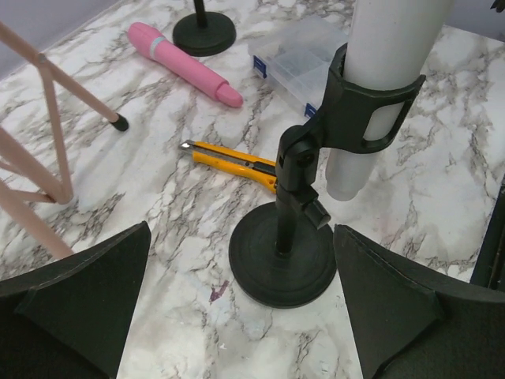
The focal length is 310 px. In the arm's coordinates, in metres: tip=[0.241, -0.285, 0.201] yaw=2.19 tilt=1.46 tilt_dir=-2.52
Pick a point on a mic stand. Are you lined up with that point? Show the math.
Mic stand: pixel (282, 264)
Going straight down, the gripper lands at: (254, 316)
Error right in the picture ≈ 0.029 m
Error up in the picture ≈ 0.046 m
Picture right, in the arm's axes = (cos(yaw), sin(yaw)) = (cos(2.19), sin(2.19)) = (-0.580, 0.814)
Picture up, in the arm's axes = (-sin(yaw), cos(yaw)) = (-0.814, -0.580)
Move = error right * picture right + error up * picture up = 0.029 * (-0.580, 0.814) + 0.046 * (-0.814, -0.580) = (-0.054, -0.003) m
Target = tip + move = (0.241, -0.285) + (-0.054, -0.003) = (0.187, -0.288) m
Distance to move = sqrt((-0.054)^2 + (-0.003)^2) = 0.054 m
Lined up (within 0.02 m)? 0.054 >= 0.02, so no
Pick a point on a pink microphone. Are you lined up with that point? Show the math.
Pink microphone: pixel (147, 39)
Going straight down, the gripper lands at: (254, 316)
Error right in the picture ≈ -0.163 m
Error up in the picture ≈ 0.390 m
Picture right, in the arm's axes = (cos(yaw), sin(yaw)) = (cos(2.19), sin(2.19)) = (-0.580, 0.814)
Picture up, in the arm's axes = (-sin(yaw), cos(yaw)) = (-0.814, -0.580)
Move = error right * picture right + error up * picture up = -0.163 * (-0.580, 0.814) + 0.390 * (-0.814, -0.580) = (-0.223, -0.359) m
Target = tip + move = (0.241, -0.285) + (-0.223, -0.359) = (0.018, -0.644) m
Distance to move = sqrt((-0.223)^2 + (-0.359)^2) = 0.423 m
Lined up (within 0.02 m)? 0.423 >= 0.02, so no
